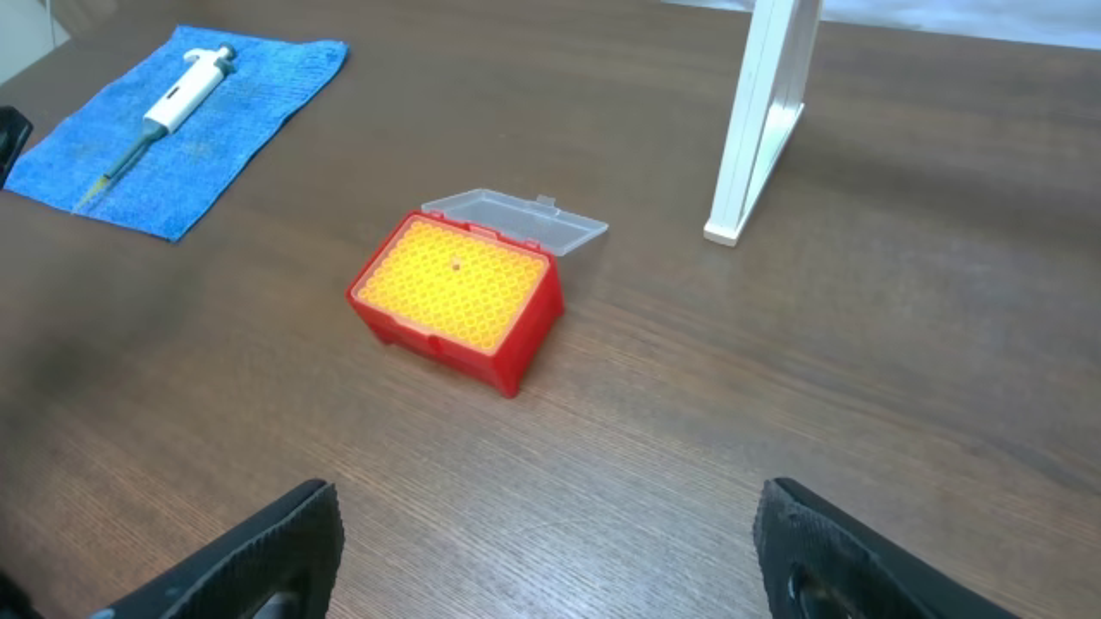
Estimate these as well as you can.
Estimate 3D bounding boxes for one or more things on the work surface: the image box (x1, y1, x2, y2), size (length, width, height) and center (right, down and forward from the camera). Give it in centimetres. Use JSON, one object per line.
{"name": "red pipette tip box", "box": [346, 211, 564, 397], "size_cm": [12.7, 9.2, 6.0], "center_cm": [-6.2, -0.2, 39.5]}

